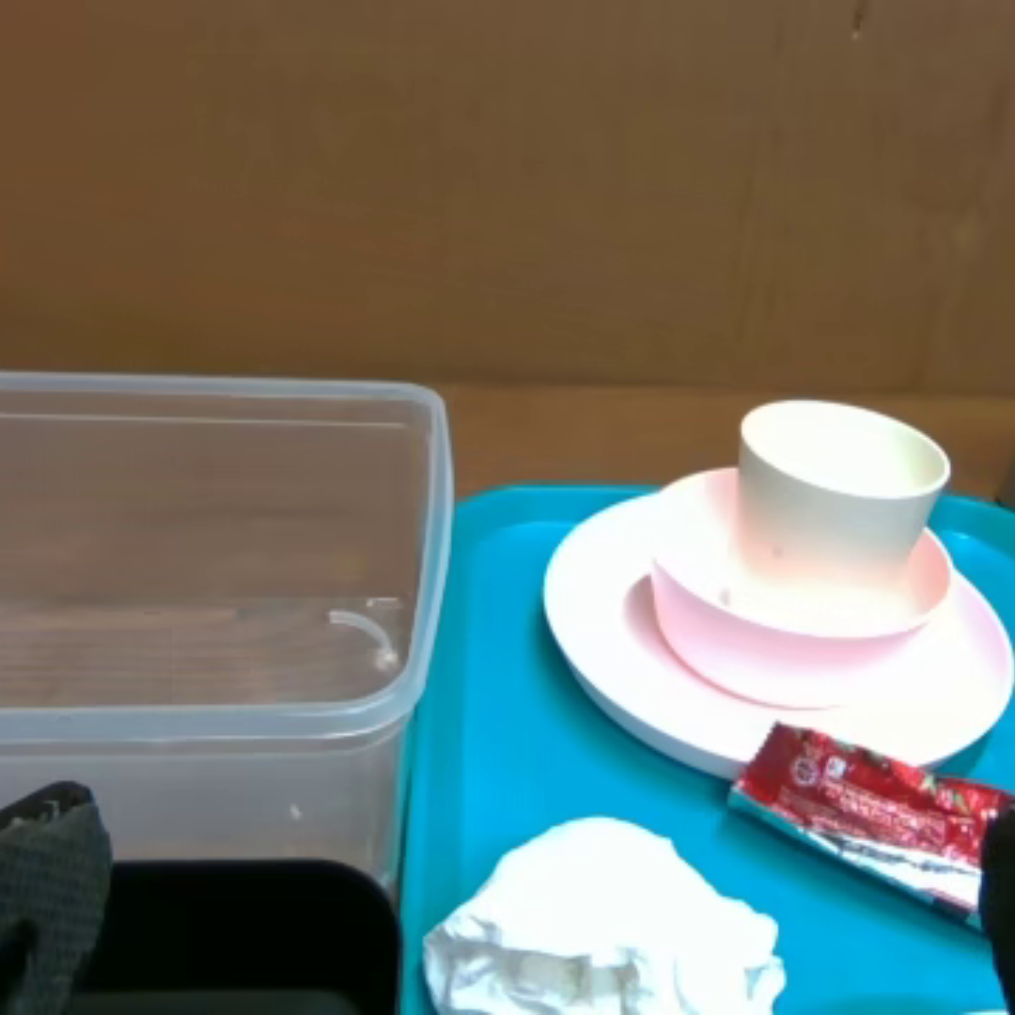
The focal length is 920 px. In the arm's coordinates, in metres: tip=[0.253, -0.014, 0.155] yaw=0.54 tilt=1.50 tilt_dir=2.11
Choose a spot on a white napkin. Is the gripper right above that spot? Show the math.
White napkin: pixel (593, 929)
Going straight down, the gripper lands: below the image
Offset right in the image ≈ 0.018 m
Offset up in the image ≈ 0.072 m
Image right, in the arm's axes = (cos(yaw), sin(yaw)) = (cos(0.54), sin(0.54)) = (0.858, 0.514)
Image up, in the arm's axes = (-sin(yaw), cos(yaw)) = (-0.514, 0.858)
Move = offset right · image right + offset up · image up = 0.018 · (0.858, 0.514) + 0.072 · (-0.514, 0.858) = (-0.022, 0.071) m
New position = tip + move = (0.253, -0.014) + (-0.022, 0.071) = (0.231, 0.057) m
Length of the move = √((-0.022)² + 0.071²) = 0.074 m
Lined up (within 0.02 m)? 0.074 ≥ 0.02, so no
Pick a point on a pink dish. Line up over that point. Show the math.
Pink dish: pixel (788, 661)
Going straight down, the gripper lands: below the image
Offset right in the image ≈ 0.093 m
Offset up in the image ≈ 0.189 m
Image right, in the arm's axes = (cos(yaw), sin(yaw)) = (cos(0.54), sin(0.54)) = (0.858, 0.514)
Image up, in the arm's axes = (-sin(yaw), cos(yaw)) = (-0.514, 0.858)
Move = offset right · image right + offset up · image up = 0.093 · (0.858, 0.514) + 0.189 · (-0.514, 0.858) = (-0.017, 0.210) m
New position = tip + move = (0.253, -0.014) + (-0.017, 0.210) = (0.236, 0.196) m
Length of the move = √((-0.017)² + 0.210²) = 0.211 m
Lined up before the move (within 0.02 m)? 0.211 ≥ 0.02, so no
